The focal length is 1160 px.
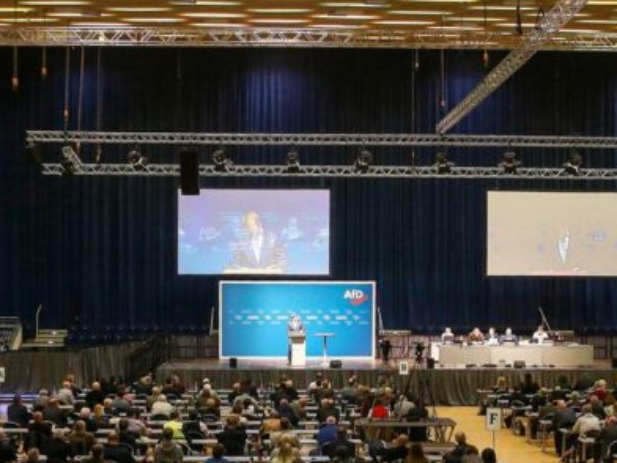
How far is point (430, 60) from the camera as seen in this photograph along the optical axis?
34.6m

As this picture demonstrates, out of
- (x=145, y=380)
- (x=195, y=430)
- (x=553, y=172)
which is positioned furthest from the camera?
(x=553, y=172)

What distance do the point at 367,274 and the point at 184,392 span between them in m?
11.8

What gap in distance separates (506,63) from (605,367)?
37.6 ft

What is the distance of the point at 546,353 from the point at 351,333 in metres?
5.70

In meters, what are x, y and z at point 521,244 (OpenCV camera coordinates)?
(6.14, 0.39, 33.59)

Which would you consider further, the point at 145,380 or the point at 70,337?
the point at 70,337

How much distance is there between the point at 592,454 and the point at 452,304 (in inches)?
613

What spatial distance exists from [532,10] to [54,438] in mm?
10725

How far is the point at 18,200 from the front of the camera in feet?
112

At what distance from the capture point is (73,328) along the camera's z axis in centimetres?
3309

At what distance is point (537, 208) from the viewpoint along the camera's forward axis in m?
33.6

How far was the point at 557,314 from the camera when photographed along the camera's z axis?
113ft

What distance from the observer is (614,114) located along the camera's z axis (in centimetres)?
3516

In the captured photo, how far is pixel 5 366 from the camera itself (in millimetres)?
25845

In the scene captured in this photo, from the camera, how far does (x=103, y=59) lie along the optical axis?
34.4m

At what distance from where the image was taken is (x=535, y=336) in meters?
30.6

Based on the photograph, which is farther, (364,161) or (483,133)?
(483,133)

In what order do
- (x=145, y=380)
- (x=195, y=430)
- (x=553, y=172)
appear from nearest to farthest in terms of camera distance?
(x=195, y=430), (x=145, y=380), (x=553, y=172)

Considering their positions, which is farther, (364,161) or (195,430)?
(364,161)

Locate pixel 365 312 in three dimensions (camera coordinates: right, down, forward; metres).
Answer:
(1.60, 2.26, 32.41)

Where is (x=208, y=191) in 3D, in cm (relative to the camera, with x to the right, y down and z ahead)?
(-286, -114, 3327)

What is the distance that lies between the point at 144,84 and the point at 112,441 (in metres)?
20.7
